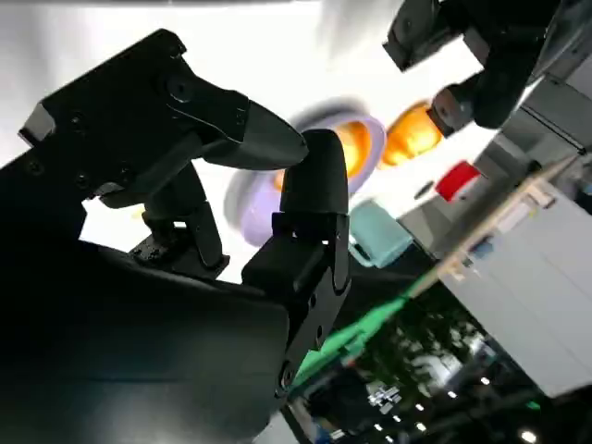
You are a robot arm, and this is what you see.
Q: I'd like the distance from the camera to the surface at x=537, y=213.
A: About 2041 mm.
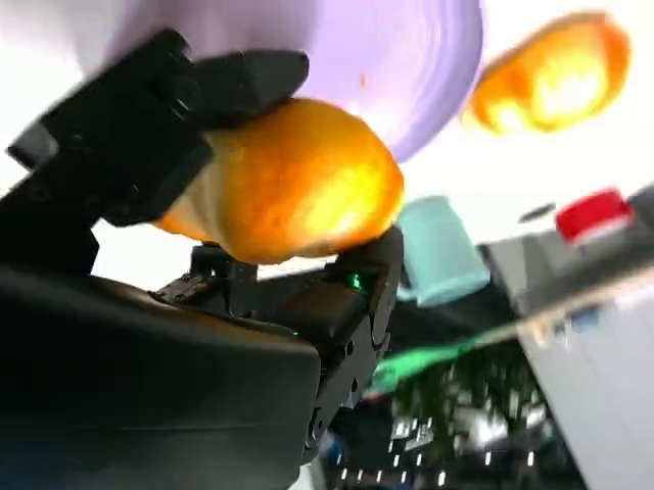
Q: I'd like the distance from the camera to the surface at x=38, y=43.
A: About 161 mm.
